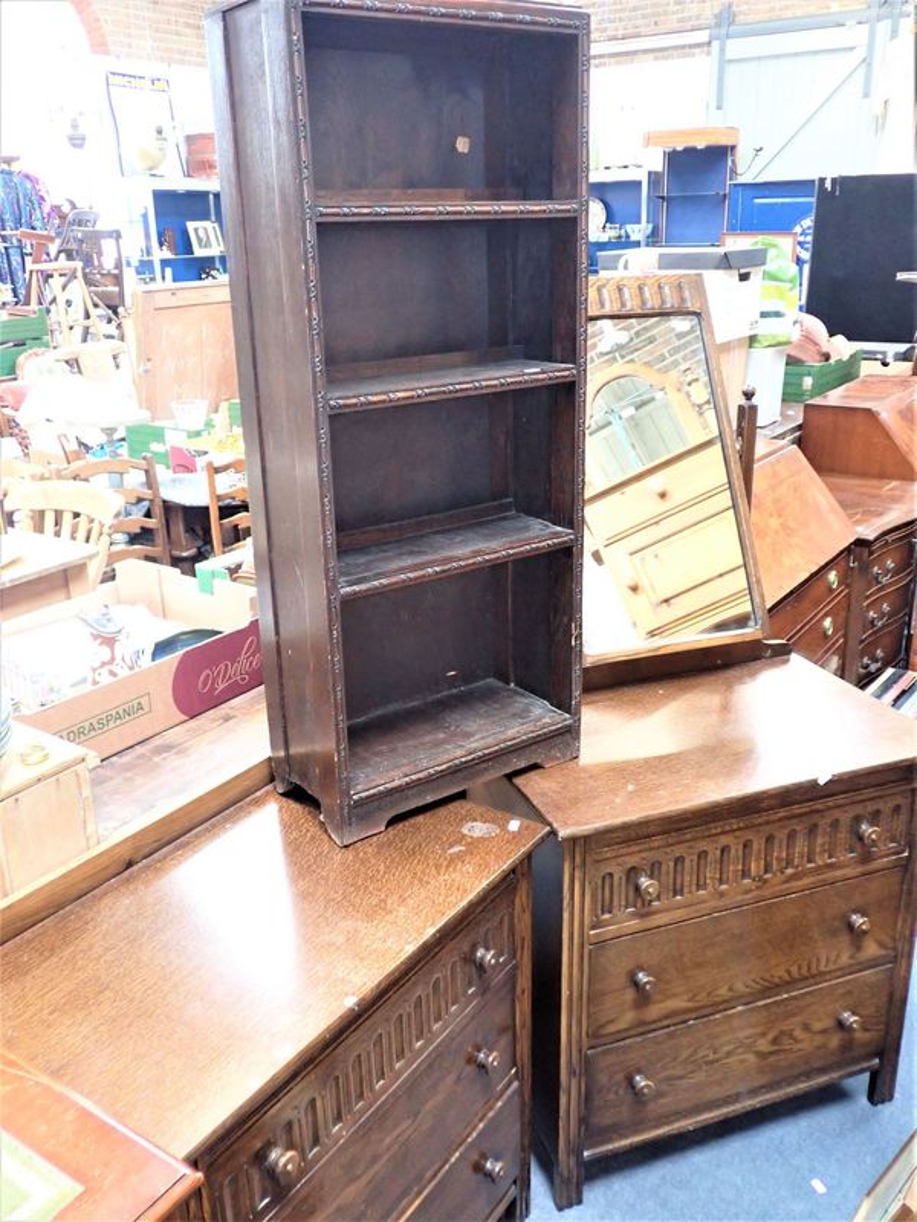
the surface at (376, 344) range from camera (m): 2.49
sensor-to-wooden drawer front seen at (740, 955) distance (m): 2.73
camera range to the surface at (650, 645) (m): 2.95
